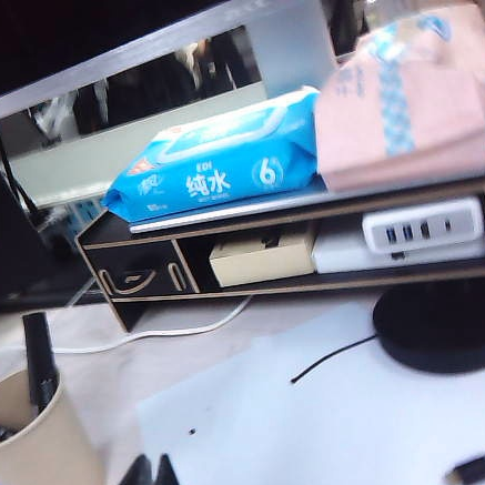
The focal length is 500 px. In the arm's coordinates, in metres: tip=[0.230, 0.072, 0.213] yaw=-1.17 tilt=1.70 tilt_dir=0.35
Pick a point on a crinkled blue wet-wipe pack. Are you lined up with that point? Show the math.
Crinkled blue wet-wipe pack: pixel (253, 150)
Spot straight below the gripper: below the image
Offset right in the image ≈ 0.038 m
Offset up in the image ≈ 0.318 m
Image right, in the arm's axes = (cos(yaw), sin(yaw)) = (cos(-1.17), sin(-1.17)) = (0.390, -0.921)
Image up, in the arm's axes = (-sin(yaw), cos(yaw)) = (0.921, 0.390)
Move = offset right · image right + offset up · image up = 0.038 · (0.390, -0.921) + 0.318 · (0.921, 0.390) = (0.308, 0.089) m
Goal = tip + move = (0.230, 0.072) + (0.308, 0.089) = (0.538, 0.161) m
Length of the move = √(0.308² + 0.089²) = 0.321 m
Lined up (within 0.02 m)? 0.321 ≥ 0.02, so no
